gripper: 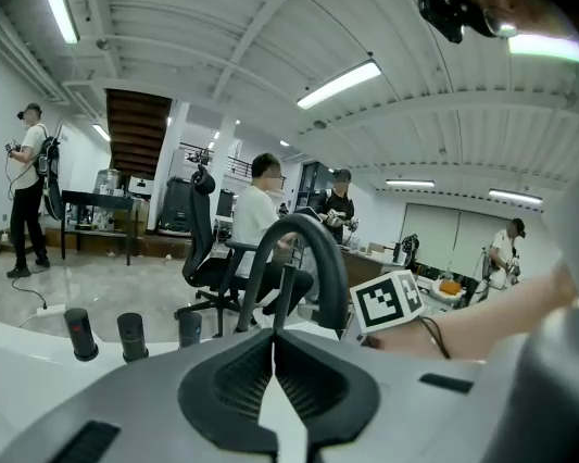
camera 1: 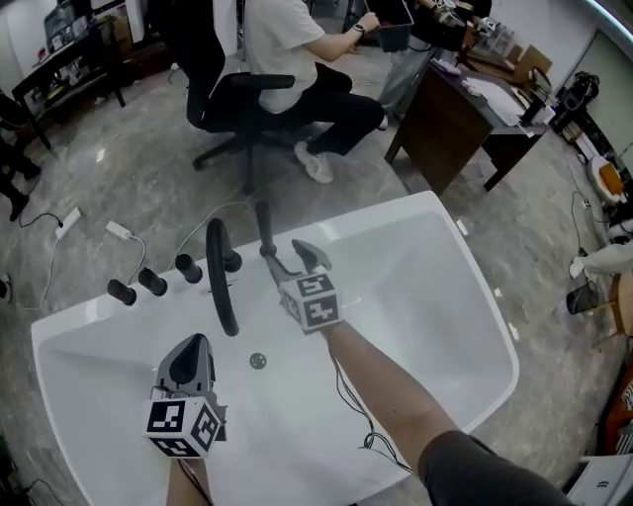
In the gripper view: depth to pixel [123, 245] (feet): 6
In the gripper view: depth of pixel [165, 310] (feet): 4
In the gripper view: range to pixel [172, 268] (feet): 6
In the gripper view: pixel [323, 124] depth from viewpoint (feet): 8
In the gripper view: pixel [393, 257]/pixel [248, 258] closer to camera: pixel [248, 258]
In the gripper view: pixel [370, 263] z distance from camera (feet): 4
